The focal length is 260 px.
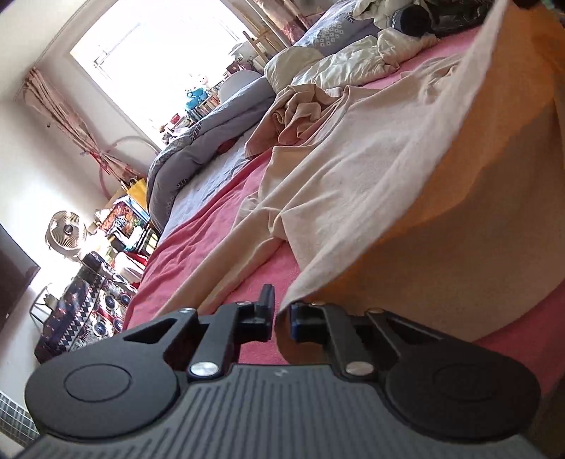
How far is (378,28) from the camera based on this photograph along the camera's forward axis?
0.850 meters

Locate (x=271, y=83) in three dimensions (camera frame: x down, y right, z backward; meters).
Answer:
(-0.605, -0.055, -0.968)

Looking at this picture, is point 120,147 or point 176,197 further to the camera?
point 120,147

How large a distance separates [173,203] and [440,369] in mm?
1121

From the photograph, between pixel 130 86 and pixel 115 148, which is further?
pixel 130 86

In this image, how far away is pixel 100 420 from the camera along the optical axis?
0.112 ft

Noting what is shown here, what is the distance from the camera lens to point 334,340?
0.246 ft

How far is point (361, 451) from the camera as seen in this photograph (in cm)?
3.5

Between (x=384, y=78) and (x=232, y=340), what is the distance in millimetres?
640

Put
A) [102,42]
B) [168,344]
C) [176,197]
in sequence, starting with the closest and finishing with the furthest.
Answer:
[168,344], [176,197], [102,42]

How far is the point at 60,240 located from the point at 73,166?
4.990 ft

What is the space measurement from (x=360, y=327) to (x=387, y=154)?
21.5cm

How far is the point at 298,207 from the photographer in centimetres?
26.1

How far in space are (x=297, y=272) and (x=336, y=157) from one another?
16.5 centimetres

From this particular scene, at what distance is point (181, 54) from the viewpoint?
2421 millimetres

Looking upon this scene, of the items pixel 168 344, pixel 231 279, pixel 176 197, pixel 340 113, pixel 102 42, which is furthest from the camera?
pixel 102 42

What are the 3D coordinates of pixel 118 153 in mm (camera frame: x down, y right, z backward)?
(-755, -1636, -2147)

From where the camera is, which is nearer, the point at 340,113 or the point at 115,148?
the point at 340,113

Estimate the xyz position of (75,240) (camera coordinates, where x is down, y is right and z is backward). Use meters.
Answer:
(0.055, -1.131, -1.101)

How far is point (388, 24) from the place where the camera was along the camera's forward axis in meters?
0.676

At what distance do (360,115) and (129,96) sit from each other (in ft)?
10.512

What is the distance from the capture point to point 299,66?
35.44 inches

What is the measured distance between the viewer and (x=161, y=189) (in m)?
1.020
